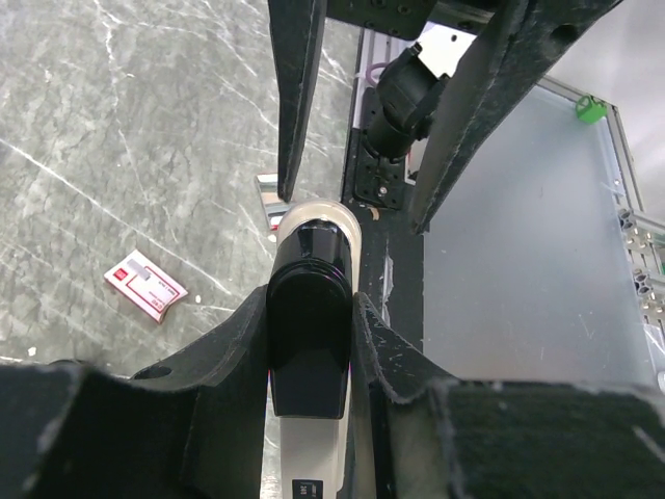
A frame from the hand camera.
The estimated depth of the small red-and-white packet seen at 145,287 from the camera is 382 millimeters.
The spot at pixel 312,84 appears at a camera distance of 135 millimeters.
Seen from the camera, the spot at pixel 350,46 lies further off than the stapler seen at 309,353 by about 554 millimeters.
